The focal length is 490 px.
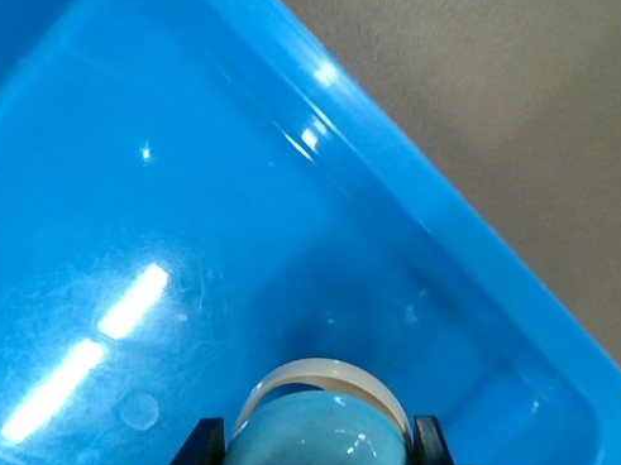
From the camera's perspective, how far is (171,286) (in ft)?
0.582

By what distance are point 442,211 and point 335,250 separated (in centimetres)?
4.5

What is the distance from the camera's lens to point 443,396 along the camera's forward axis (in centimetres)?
17.7

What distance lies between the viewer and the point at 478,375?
175 mm

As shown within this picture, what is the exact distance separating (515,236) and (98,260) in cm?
14.9

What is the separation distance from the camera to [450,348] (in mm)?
174

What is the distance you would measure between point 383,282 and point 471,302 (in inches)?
1.23

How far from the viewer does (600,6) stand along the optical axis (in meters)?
0.161

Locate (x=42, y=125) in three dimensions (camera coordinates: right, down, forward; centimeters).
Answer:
(-9.0, -3.6, 17.3)

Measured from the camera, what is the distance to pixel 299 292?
175 mm

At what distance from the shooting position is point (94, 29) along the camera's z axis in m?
0.168

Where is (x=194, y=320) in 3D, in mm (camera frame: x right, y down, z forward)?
(-42, 32, 179)

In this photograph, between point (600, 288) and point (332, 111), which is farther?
point (600, 288)

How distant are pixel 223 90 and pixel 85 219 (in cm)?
6.5

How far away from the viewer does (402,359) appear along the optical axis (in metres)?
0.176

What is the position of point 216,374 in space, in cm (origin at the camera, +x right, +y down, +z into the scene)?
(-3.4, 5.3, 18.1)

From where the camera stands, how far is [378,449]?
0.419 ft

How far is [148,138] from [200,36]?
0.124 ft

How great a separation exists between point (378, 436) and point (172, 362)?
0.087m

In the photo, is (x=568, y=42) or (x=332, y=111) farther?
(x=568, y=42)

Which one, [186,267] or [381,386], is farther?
[186,267]
